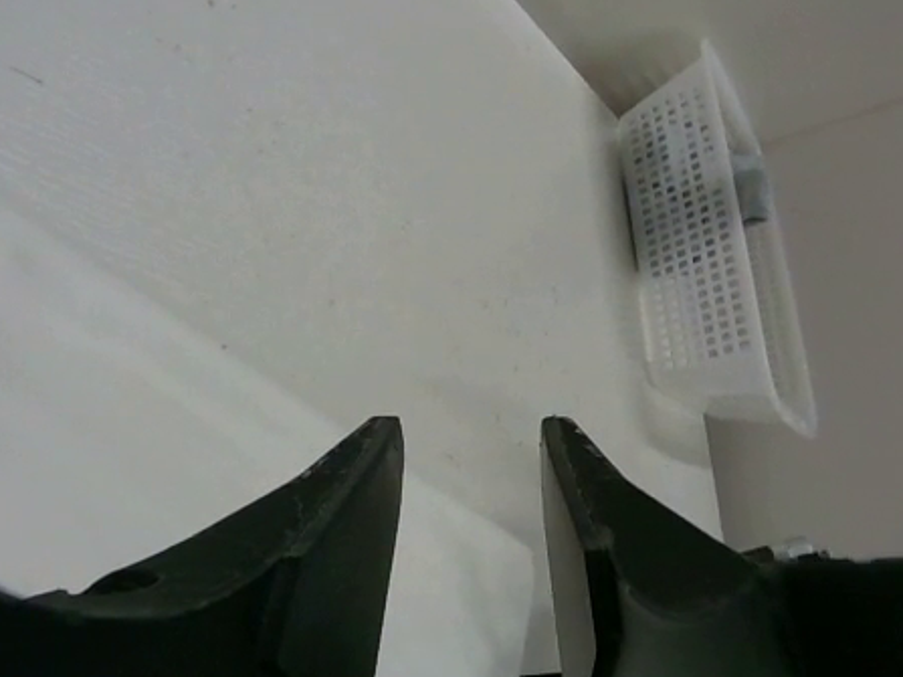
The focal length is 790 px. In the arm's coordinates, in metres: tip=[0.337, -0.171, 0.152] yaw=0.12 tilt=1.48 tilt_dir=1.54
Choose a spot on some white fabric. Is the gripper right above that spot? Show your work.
White fabric: pixel (55, 431)
Spot straight below the gripper: (39, 538)
Error right in the image ≈ -0.004 m
Error up in the image ≈ 0.030 m
Image right, in the arm's axes = (cos(yaw), sin(yaw)) = (cos(0.12), sin(0.12)) = (0.993, 0.120)
Image up, in the arm's axes = (-sin(yaw), cos(yaw)) = (-0.120, 0.993)
Move = error right × image right + error up × image up = -0.004 × (0.993, 0.120) + 0.030 × (-0.120, 0.993) = (-0.008, 0.029) m
New position = tip + move = (0.337, -0.171) + (-0.008, 0.029) = (0.329, -0.142) m
Distance to move = √((-0.008)² + 0.029²) = 0.030 m
Lined up (within 0.02 m)? 0.030 ≥ 0.02, so no
